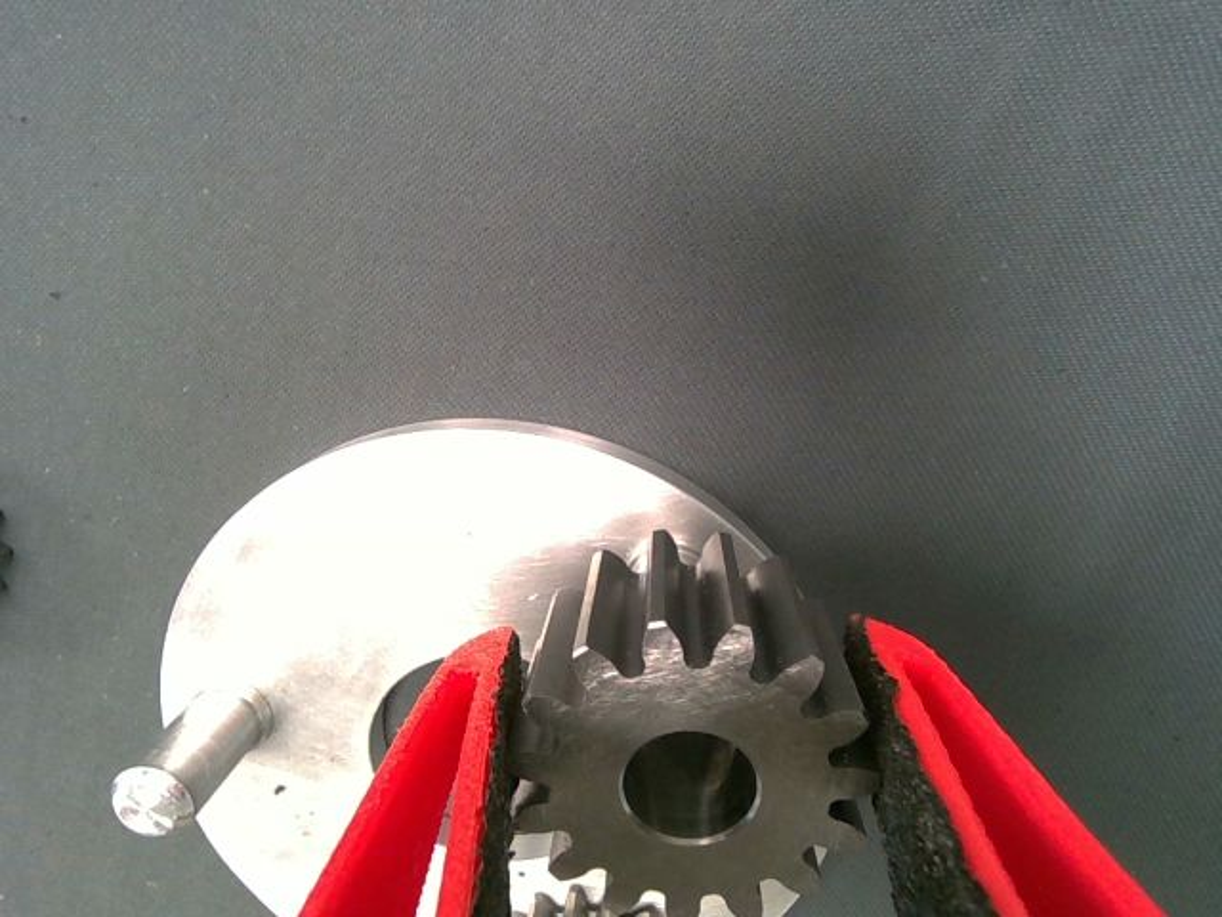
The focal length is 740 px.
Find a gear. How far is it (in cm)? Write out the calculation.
Location: (697, 763)
Edge pixels: (520, 724), (865, 724)
Size in the image = 865 - 520 = 345 px
True size ~ 3.8 cm
Depth = focal length * true size / size in the image = 740 * 3.8 / 345 = 8.2 cm
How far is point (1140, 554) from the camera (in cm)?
12.7
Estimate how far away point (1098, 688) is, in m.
0.136
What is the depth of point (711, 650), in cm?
7.8
